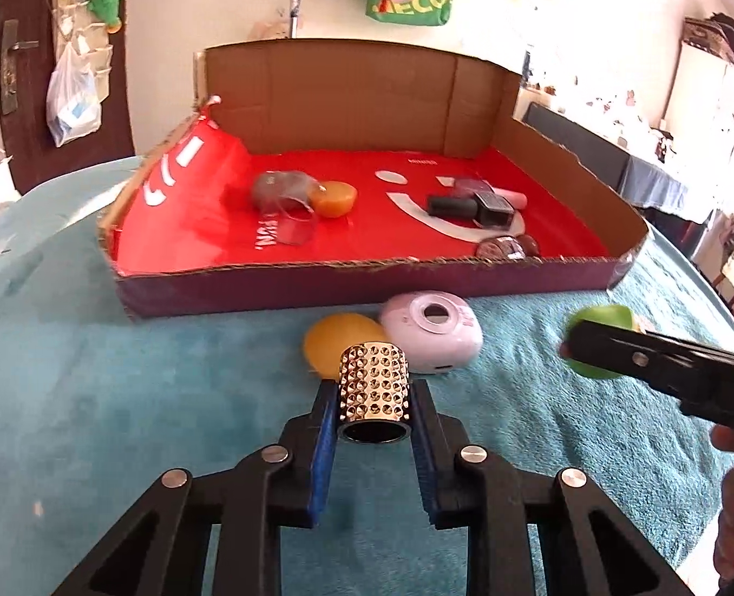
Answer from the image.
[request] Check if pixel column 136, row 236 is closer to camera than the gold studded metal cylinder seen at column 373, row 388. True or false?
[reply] false
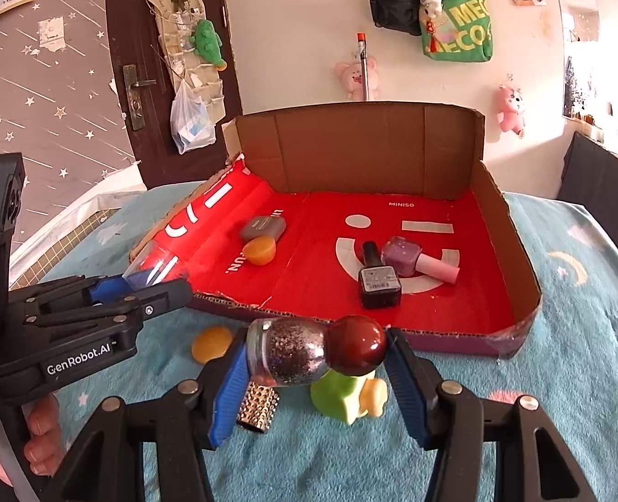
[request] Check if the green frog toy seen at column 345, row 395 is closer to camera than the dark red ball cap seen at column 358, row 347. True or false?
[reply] false
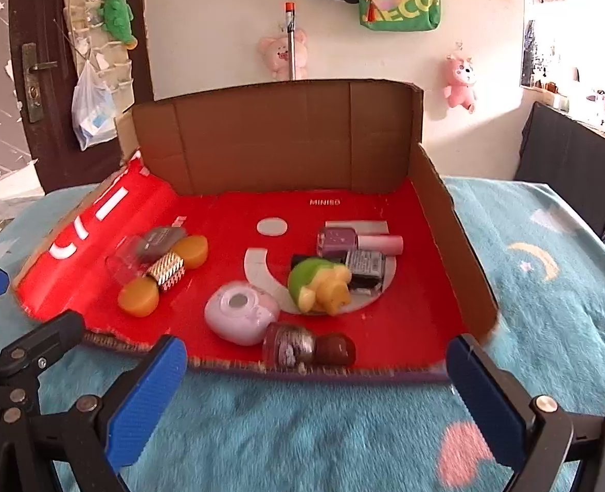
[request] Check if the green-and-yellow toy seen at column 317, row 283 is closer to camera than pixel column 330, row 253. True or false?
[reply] true
